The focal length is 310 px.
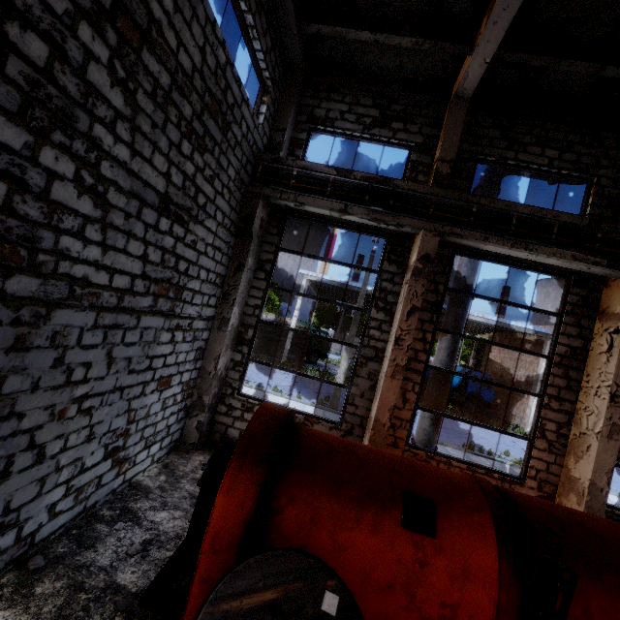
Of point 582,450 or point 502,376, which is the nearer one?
point 582,450

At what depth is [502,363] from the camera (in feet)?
103

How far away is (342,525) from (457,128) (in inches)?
341

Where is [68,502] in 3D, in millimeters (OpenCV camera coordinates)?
(-3426, 2726, 4395)

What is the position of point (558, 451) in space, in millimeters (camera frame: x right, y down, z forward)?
(5893, 3366, 7352)

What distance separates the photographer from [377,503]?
12.4 feet

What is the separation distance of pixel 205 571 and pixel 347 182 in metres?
7.38

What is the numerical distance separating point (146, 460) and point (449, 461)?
686 centimetres

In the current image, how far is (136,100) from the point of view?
380 cm

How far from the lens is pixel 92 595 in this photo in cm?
368

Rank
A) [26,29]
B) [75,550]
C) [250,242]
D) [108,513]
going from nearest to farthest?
1. [26,29]
2. [75,550]
3. [108,513]
4. [250,242]

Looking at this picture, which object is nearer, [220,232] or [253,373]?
[220,232]

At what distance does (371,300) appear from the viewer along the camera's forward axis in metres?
8.09

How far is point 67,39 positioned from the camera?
2.89m

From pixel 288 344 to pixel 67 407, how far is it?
22623 mm

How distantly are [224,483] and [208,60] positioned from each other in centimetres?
620

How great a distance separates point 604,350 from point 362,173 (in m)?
6.81

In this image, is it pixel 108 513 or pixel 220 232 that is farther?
pixel 220 232

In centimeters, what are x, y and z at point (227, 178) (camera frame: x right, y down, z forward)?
(-174, -275, 650)

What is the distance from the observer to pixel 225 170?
633cm

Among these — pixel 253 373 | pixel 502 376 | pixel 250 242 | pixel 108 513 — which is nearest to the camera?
pixel 108 513

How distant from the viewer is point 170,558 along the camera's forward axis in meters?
4.30

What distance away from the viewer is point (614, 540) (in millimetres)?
3848
